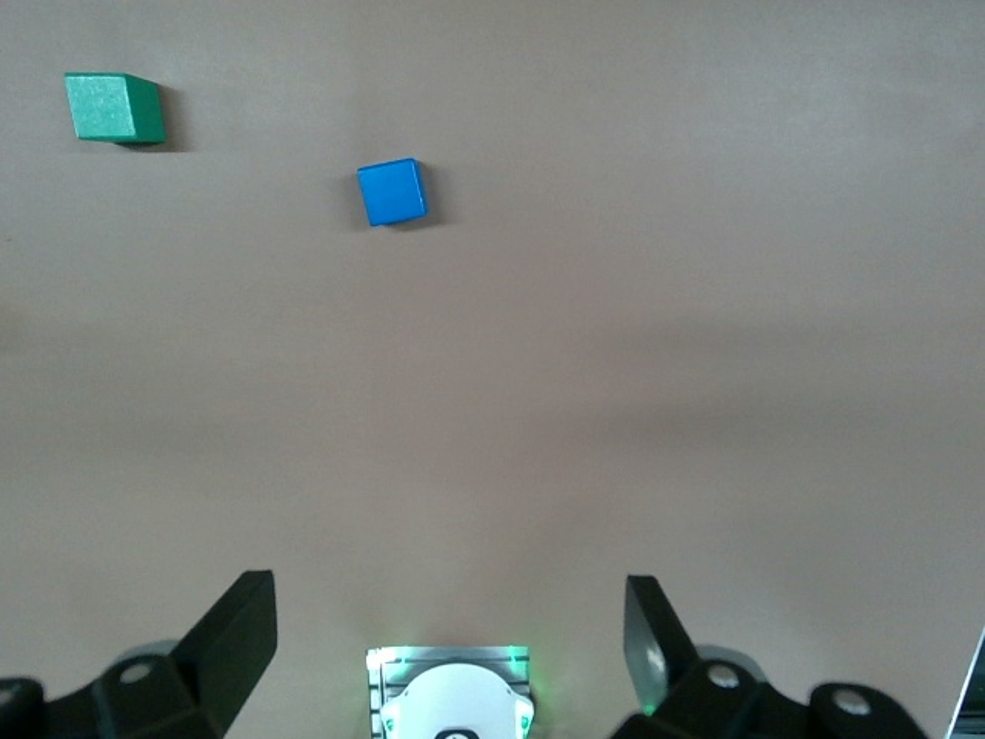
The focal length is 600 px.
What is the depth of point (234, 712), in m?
0.125
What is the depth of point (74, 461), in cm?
62.3
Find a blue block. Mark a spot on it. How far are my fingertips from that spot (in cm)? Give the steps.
Where the fingertips would meet: at (457, 588), depth: about 16.4 cm
Blue block: at (394, 199), depth: about 51.4 cm
Ahead = object depth - fingertip depth = 51.4 - 16.4 = 35.0 cm
Right of the fingertips: about -7.7 cm
Down from the fingertips: about -20.9 cm
Total distance = sqrt(ahead^2 + right^2 + down^2) = sqrt(35.0^2 + (-7.7)^2 + (-20.9)^2) = 41.5 cm
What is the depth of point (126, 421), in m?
0.612
